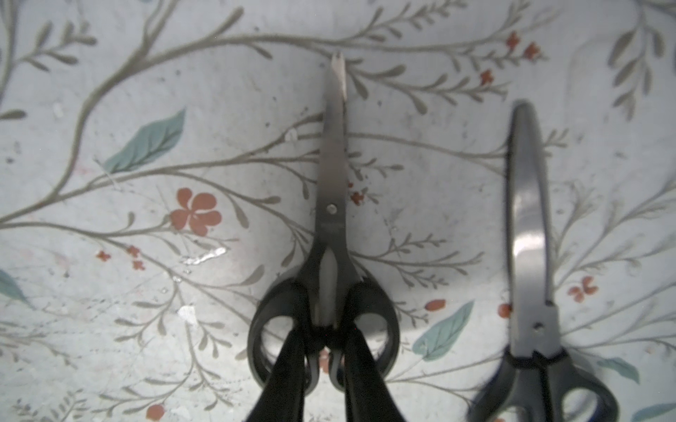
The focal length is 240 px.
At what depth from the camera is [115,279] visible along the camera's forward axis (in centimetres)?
8.2

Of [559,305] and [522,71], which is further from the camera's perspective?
[559,305]

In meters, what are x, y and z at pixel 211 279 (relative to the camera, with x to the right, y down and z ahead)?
(-0.041, 0.024, 0.084)

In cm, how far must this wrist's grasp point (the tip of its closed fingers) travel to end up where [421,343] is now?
4.1

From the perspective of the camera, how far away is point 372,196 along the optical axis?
0.078 metres

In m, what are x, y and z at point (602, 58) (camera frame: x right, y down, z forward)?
(0.081, -0.040, 0.069)

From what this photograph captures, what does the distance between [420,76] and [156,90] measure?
73 mm

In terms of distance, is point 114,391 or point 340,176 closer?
point 340,176

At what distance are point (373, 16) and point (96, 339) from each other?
140mm

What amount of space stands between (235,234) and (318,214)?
0.029 metres

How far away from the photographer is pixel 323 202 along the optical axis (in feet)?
0.246

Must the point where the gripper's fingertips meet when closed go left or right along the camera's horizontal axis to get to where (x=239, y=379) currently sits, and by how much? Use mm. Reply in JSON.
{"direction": "left", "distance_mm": 38}

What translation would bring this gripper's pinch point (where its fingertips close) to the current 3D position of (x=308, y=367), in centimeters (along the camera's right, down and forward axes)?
(-0.7, -0.4, -2.2)

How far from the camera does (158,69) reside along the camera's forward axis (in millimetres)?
63

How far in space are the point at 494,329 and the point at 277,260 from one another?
9.7cm

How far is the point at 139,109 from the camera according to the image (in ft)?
0.215

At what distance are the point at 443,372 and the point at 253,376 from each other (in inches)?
3.32

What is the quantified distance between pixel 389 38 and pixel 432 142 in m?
0.030

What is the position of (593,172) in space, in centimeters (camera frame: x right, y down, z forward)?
(9.1, -1.1, 8.1)

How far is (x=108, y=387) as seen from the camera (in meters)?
0.098

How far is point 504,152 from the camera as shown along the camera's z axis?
7.6 centimetres

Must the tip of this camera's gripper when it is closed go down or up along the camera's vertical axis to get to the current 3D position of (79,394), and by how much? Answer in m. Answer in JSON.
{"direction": "down", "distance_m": 0.022}

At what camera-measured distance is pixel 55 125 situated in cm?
6.5

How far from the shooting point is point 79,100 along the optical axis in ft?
0.209
